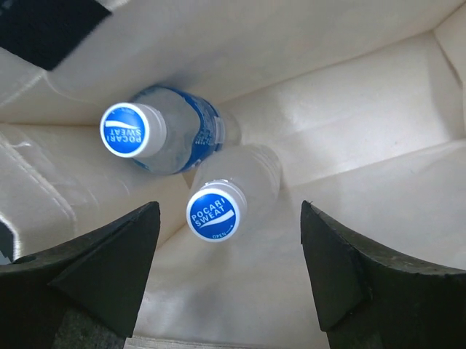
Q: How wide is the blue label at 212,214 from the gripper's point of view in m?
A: 0.025
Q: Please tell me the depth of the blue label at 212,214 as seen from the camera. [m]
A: 0.149
